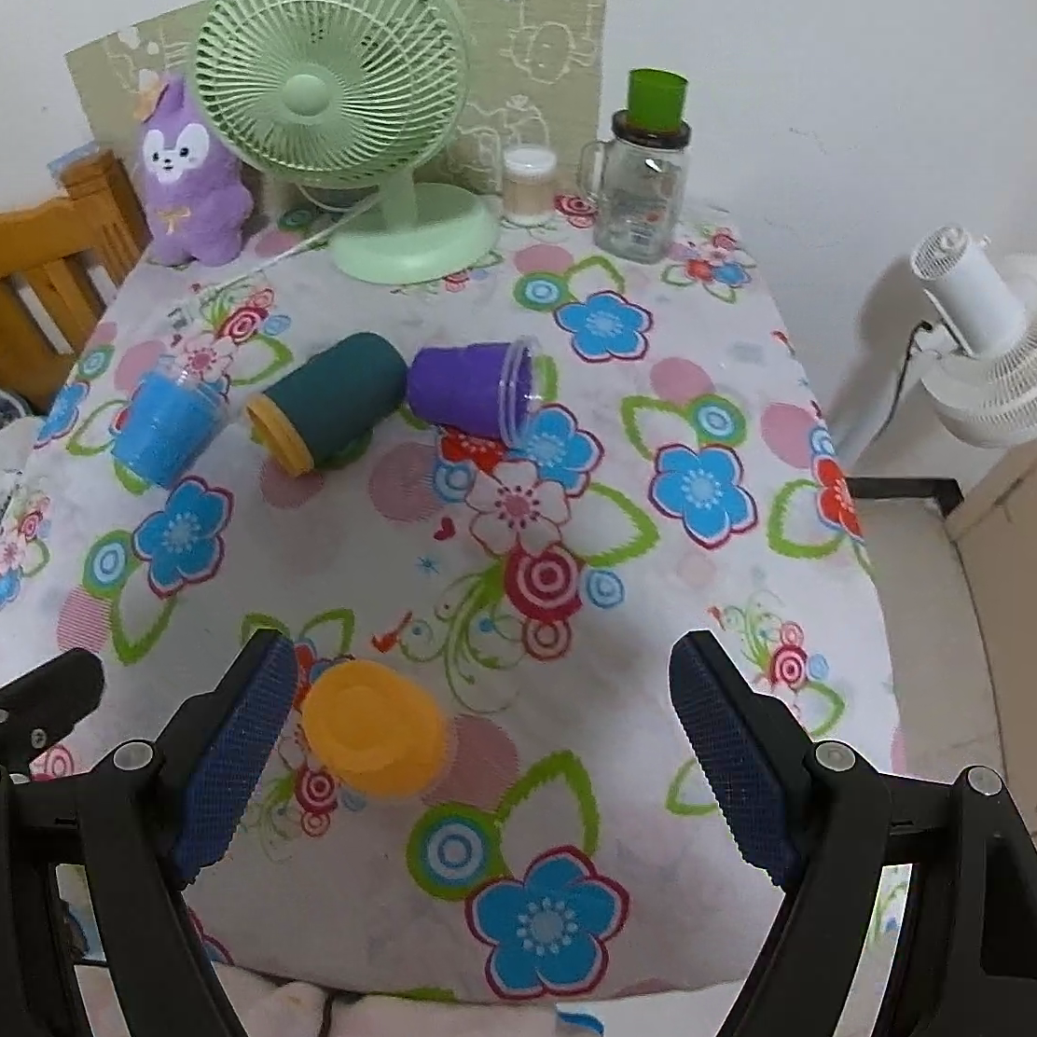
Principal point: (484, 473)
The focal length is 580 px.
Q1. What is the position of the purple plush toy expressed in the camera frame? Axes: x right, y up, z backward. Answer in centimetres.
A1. [-30.5, 30.4, -51.0]

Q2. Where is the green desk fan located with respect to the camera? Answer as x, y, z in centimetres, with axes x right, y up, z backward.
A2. [-10.4, 29.1, -29.8]

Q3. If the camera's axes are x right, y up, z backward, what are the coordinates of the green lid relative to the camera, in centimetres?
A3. [14.8, 33.6, -39.4]

